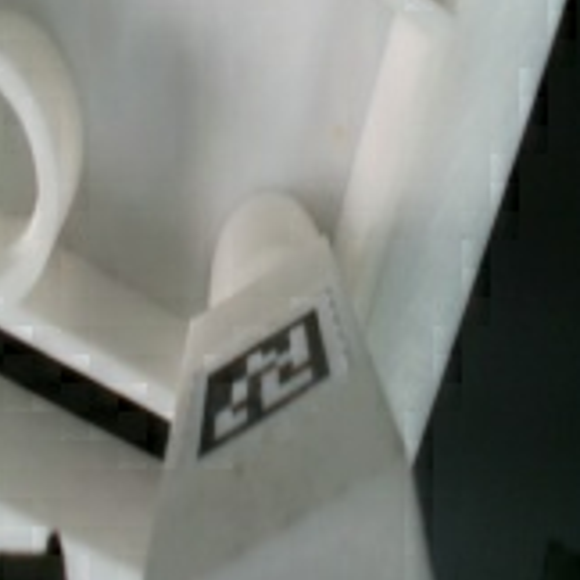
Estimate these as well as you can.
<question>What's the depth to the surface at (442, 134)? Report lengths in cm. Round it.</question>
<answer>13</answer>
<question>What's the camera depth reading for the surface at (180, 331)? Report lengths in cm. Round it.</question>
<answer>15</answer>
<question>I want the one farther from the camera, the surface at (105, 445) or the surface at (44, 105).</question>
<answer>surface at (105, 445)</answer>
